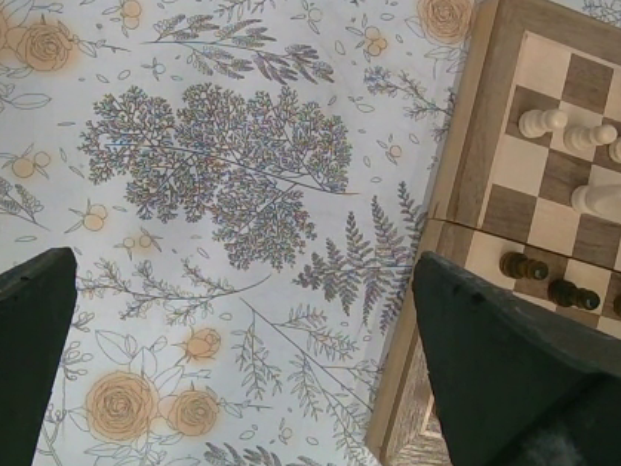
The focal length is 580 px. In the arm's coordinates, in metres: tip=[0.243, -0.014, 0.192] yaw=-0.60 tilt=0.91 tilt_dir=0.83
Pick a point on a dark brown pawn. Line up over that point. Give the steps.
Dark brown pawn: at (517, 266)
Spot straight below the gripper: (187, 229)
Gap right in the image ≈ 0.187 m
Gap up in the image ≈ -0.019 m
Image right, in the arm's axes = (cos(yaw), sin(yaw)) = (cos(-0.60), sin(-0.60)) = (0.825, -0.565)
Image up, in the arm's axes = (-sin(yaw), cos(yaw)) = (0.565, 0.825)
Move = gap right × image right + gap up × image up = 0.187 × (0.825, -0.565) + (-0.019) × (0.565, 0.825) = (0.144, -0.121) m
New position = tip + move = (0.243, -0.014) + (0.144, -0.121) = (0.387, -0.135) m
Distance to move = √(0.144² + (-0.121)²) = 0.188 m
Lined up before moving (within 0.02 m)? 0.188 ≥ 0.02, so no
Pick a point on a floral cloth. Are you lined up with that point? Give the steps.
Floral cloth: at (165, 51)
Spot straight below the gripper: (187, 229)
Gap right in the image ≈ -0.014 m
Gap up in the image ≈ 0.101 m
Image right, in the arm's axes = (cos(yaw), sin(yaw)) = (cos(-0.60), sin(-0.60)) = (0.825, -0.565)
Image up, in the arm's axes = (-sin(yaw), cos(yaw)) = (0.565, 0.825)
Move = gap right × image right + gap up × image up = -0.014 × (0.825, -0.565) + 0.101 × (0.565, 0.825) = (0.046, 0.091) m
New position = tip + move = (0.243, -0.014) + (0.046, 0.091) = (0.289, 0.077) m
Distance to move = √(0.046² + 0.091²) = 0.102 m
Lined up (within 0.02 m)? 0.102 ≥ 0.02, so no
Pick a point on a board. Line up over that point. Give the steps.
Board: at (540, 55)
Spot straight below the gripper: (187, 229)
Gap right in the image ≈ 0.204 m
Gap up in the image ≈ 0.106 m
Image right, in the arm's axes = (cos(yaw), sin(yaw)) = (cos(-0.60), sin(-0.60)) = (0.825, -0.565)
Image up, in the arm's axes = (-sin(yaw), cos(yaw)) = (0.565, 0.825)
Move = gap right × image right + gap up × image up = 0.204 × (0.825, -0.565) + 0.106 × (0.565, 0.825) = (0.228, -0.028) m
New position = tip + move = (0.243, -0.014) + (0.228, -0.028) = (0.471, -0.042) m
Distance to move = √(0.228² + (-0.028)²) = 0.230 m
Lined up before moving (within 0.02 m)? 0.230 ≥ 0.02, so no
